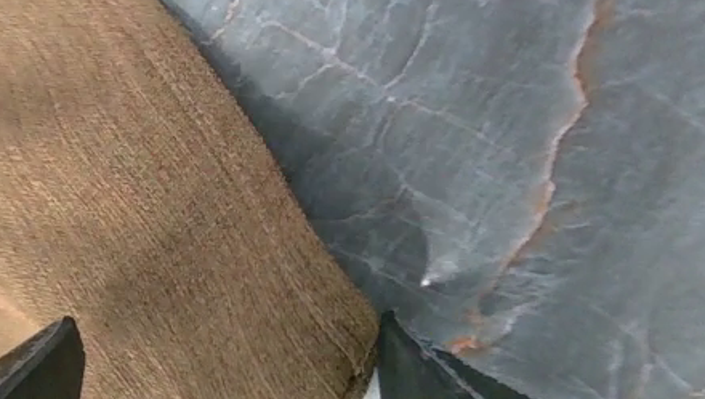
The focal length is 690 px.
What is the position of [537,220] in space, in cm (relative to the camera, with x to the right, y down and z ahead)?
(3.4, 0.4, 13.8)

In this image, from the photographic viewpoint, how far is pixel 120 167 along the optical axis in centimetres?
15.8

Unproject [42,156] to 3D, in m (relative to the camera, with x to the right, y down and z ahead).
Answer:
(-0.077, -0.011, 0.163)

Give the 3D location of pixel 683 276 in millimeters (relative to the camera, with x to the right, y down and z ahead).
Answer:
(57, 14, 131)

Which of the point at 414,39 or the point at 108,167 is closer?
the point at 414,39

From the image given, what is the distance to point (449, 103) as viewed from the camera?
0.457 feet

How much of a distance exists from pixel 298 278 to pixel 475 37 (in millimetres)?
61

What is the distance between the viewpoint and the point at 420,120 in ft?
0.465

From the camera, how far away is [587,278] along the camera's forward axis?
0.137 meters

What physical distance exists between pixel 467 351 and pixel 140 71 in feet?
0.314

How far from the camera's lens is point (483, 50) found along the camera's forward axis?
0.135 metres

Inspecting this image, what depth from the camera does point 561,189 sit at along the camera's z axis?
13.5 centimetres

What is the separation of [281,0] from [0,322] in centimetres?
13.0

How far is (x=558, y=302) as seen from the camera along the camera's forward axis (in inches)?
5.50

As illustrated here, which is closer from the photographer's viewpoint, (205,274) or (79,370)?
(79,370)

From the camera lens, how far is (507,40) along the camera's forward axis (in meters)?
0.133

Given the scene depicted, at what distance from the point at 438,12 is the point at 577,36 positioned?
25 millimetres

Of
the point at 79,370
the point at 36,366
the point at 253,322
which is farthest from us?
the point at 253,322

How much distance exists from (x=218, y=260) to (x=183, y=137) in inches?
1.15

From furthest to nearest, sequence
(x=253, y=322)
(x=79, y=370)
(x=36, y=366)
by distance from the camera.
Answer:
1. (x=253, y=322)
2. (x=79, y=370)
3. (x=36, y=366)

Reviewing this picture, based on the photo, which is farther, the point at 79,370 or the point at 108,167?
the point at 108,167

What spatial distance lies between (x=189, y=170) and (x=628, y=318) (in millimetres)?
94

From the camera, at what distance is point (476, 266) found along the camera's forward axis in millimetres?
144
